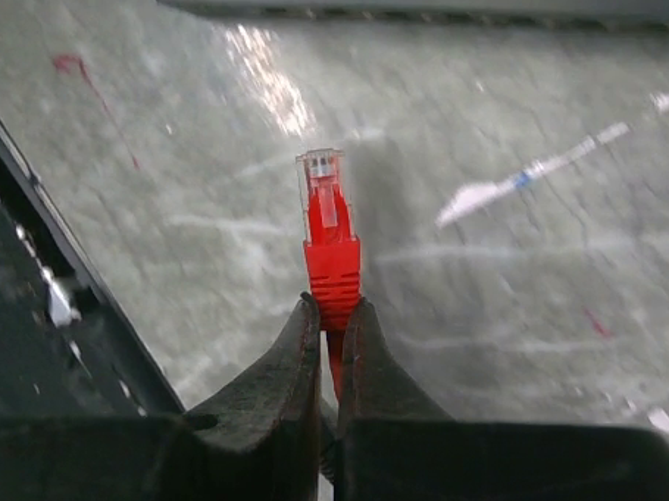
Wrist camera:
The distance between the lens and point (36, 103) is 178 mm.
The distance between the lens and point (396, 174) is 163 mm.
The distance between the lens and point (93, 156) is 179 mm.
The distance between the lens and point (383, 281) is 172 mm.
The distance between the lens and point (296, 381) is 92 mm.
